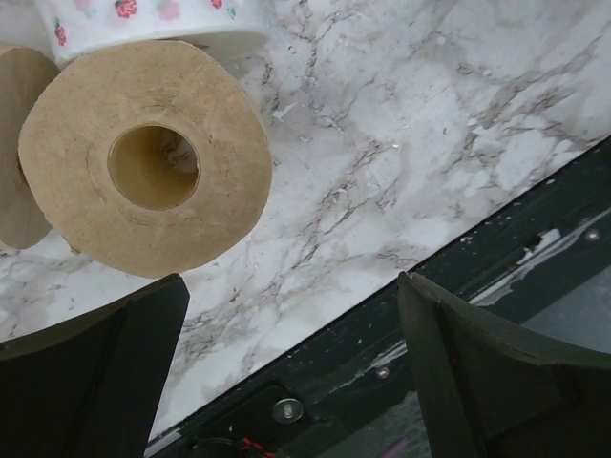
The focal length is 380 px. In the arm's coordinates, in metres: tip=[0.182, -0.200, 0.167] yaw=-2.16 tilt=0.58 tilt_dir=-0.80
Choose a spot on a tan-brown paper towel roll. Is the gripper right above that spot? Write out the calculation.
Tan-brown paper towel roll: pixel (149, 218)
Spot straight below the gripper: (270, 197)
Offset right in the image ≈ -0.064 m
Offset up in the image ≈ 0.014 m, after correcting for the viewing angle (in raw pixels, the point is below the landing spot)
Image right, in the arm's axes = (cos(yaw), sin(yaw)) = (cos(-2.16), sin(-2.16)) = (-0.556, -0.831)
Image up, in the arm's axes = (-sin(yaw), cos(yaw)) = (0.831, -0.556)
Move = offset right * image right + offset up * image up = -0.064 * (-0.556, -0.831) + 0.014 * (0.831, -0.556) = (0.047, 0.045) m
Goal = tip + move = (0.182, -0.200) + (0.047, 0.045) = (0.229, -0.155) m
Distance to move = sqrt(0.047^2 + 0.045^2) = 0.065 m
Lined up (within 0.02 m)? 0.065 >= 0.02, so no
